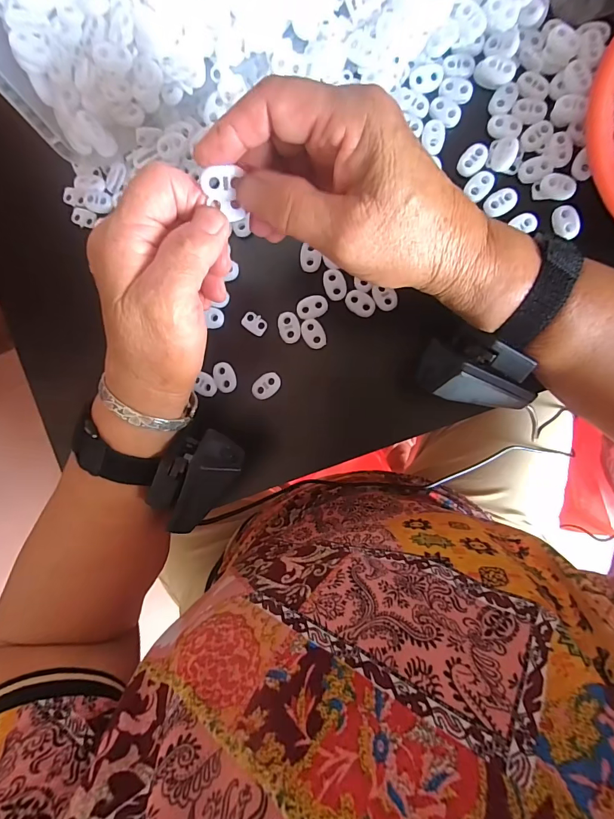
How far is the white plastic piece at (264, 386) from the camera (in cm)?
28.9
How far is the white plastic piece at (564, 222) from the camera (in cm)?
26.7
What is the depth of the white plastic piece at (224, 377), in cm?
29.1
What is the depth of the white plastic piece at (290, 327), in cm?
28.5
